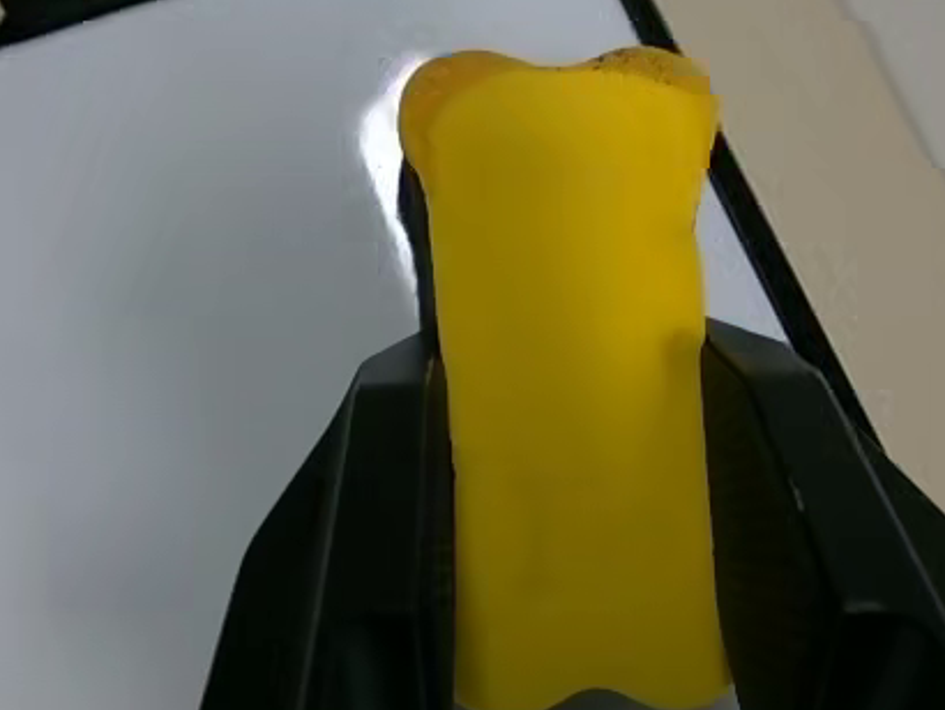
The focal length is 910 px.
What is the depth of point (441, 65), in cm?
9.9
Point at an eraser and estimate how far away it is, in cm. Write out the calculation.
Location: (570, 393)
Edge pixels: (556, 68), (573, 694)
Size in pixels = √((573 - 556)² + (694 - 68)²) = 626 px
Physical size ≈ 6.1 cm
Distance = focal length · physical size / size in pixels = 910 · 6.1 / 626 = 8.9 cm
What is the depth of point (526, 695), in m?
0.08
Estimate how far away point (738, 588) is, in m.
0.08
